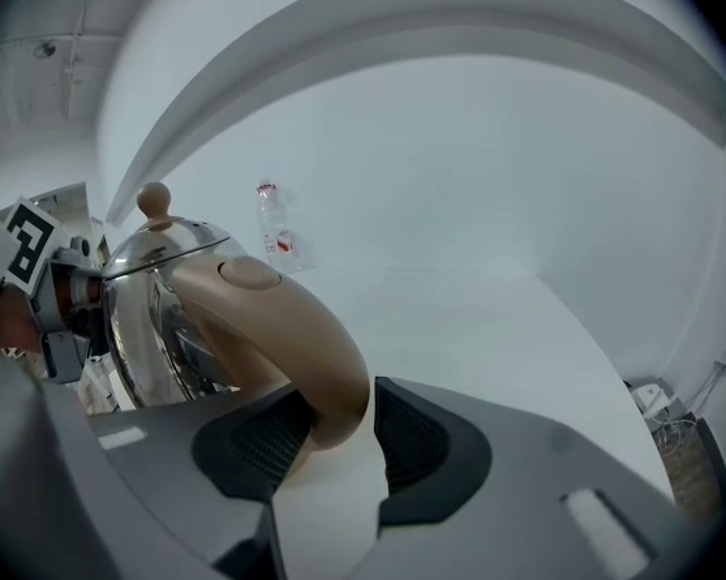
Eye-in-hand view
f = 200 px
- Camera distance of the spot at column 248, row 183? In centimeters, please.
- 50.4 cm
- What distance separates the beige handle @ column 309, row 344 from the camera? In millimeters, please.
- 75 mm
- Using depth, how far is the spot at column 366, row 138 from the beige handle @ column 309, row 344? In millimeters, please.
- 476 mm
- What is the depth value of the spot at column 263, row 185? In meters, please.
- 0.494 m
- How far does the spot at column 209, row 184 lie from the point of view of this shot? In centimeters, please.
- 54.8 cm
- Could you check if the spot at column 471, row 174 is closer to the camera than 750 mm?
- yes
